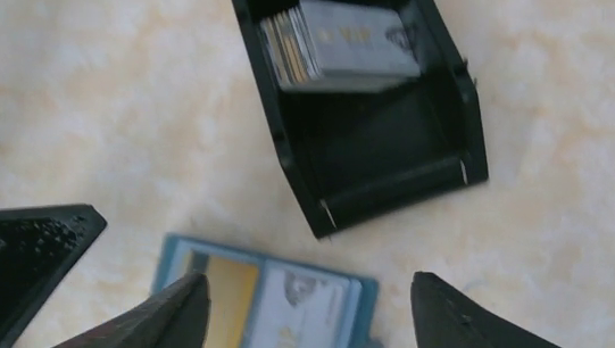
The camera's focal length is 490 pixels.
Distance of pixel (24, 133) from the lens?
Answer:
Close to 17.1 in.
what is distance of pixel (584, 158) to the camera
Answer:
That's 13.2 in.
Could you estimate how far pixel (566, 131) is from the camera?
Answer:
13.5 in from the camera.
How much distance separates the camera from pixel (146, 94)?
Answer:
Pixel (146, 94) sits about 16.5 in away.
